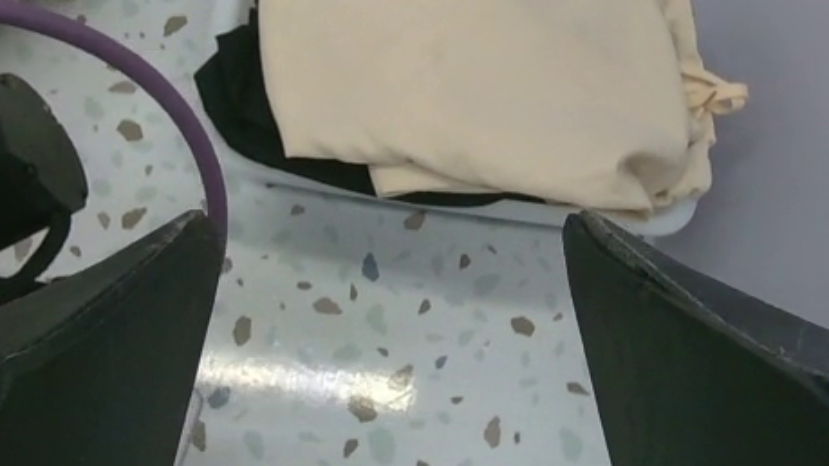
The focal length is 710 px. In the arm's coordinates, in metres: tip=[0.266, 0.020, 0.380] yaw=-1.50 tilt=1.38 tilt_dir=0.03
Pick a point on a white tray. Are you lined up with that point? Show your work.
White tray: pixel (672, 217)
Going straight down, the gripper lands at: (286, 429)
Gap right in the image ~ 0.245 m
Gap up in the image ~ 0.126 m
Image right, in the arm's axes = (cos(yaw), sin(yaw)) = (cos(-1.50), sin(-1.50)) = (0.071, -0.997)
Image up, in the arm's axes = (-sin(yaw), cos(yaw)) = (0.997, 0.071)
Move = gap right * image right + gap up * image up = 0.245 * (0.071, -0.997) + 0.126 * (0.997, 0.071) = (0.143, -0.235) m
New position = tip + move = (0.266, 0.020) + (0.143, -0.235) = (0.409, -0.215) m
Length of the move = sqrt(0.143**2 + (-0.235)**2) = 0.275 m
Lined up (within 0.02 m)? 0.275 >= 0.02, so no
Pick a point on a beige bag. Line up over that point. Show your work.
Beige bag: pixel (472, 18)
Going straight down, the gripper lands at: (286, 429)
Gap right in the image ~ 0.091 m
Gap up in the image ~ 0.225 m
Image right, in the arm's axes = (cos(yaw), sin(yaw)) = (cos(-1.50), sin(-1.50)) = (0.071, -0.997)
Image up, in the arm's axes = (-sin(yaw), cos(yaw)) = (0.997, 0.071)
Move = gap right * image right + gap up * image up = 0.091 * (0.071, -0.997) + 0.225 * (0.997, 0.071) = (0.231, -0.075) m
New position = tip + move = (0.266, 0.020) + (0.231, -0.075) = (0.497, -0.055) m
Length of the move = sqrt(0.231**2 + (-0.075)**2) = 0.243 m
Lined up to begin with (within 0.02 m)? 0.243 >= 0.02, so no
